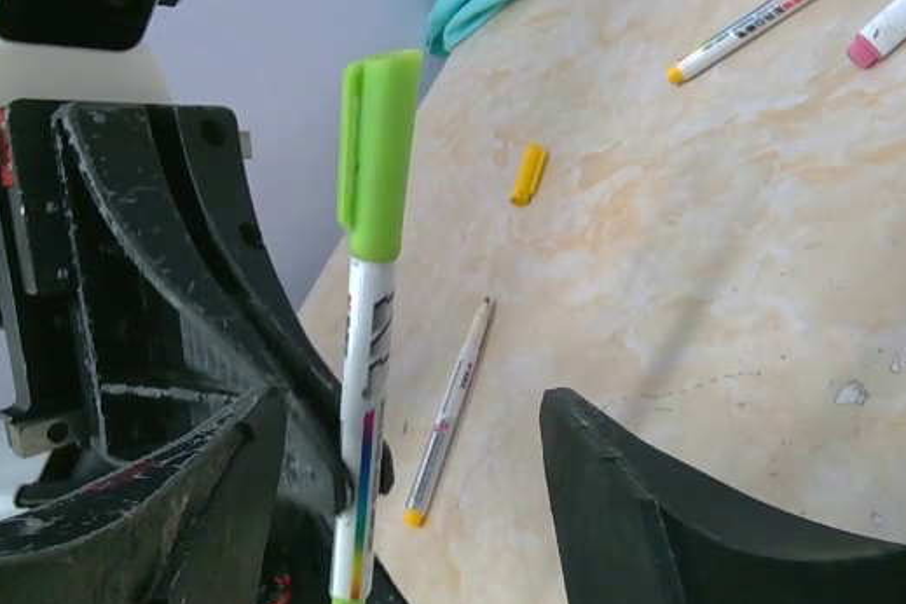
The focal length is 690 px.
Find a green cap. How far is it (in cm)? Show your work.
Location: (383, 82)
Opposite edges: (362, 259), (384, 54)
Apparent size = √((384 - 362)² + (259 - 54)²) = 206 px
Physical size ≈ 4.0 cm
Distance = focal length × physical size / apparent size = 690 × 4.0 / 206 = 13.4 cm
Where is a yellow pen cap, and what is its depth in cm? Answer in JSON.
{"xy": [533, 163], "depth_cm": 41.8}
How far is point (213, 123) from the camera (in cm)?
20.0
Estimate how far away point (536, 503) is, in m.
0.291
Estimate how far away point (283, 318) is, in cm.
18.5
